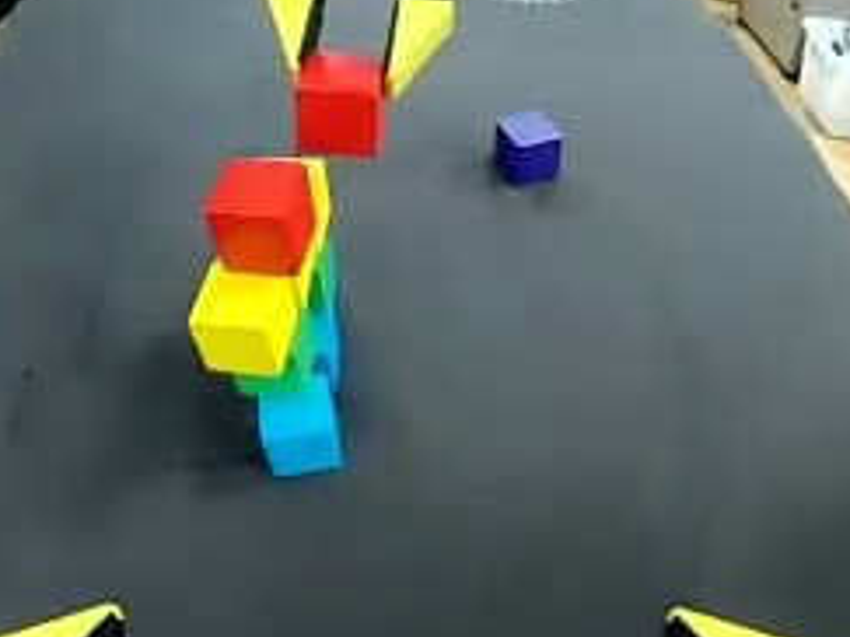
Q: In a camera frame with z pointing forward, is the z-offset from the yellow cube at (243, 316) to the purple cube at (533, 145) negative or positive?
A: positive
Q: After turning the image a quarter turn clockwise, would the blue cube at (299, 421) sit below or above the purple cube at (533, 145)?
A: above
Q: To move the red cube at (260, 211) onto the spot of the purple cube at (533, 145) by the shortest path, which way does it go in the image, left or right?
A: right
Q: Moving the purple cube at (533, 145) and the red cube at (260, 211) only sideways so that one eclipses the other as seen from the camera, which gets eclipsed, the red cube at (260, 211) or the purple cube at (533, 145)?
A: the purple cube
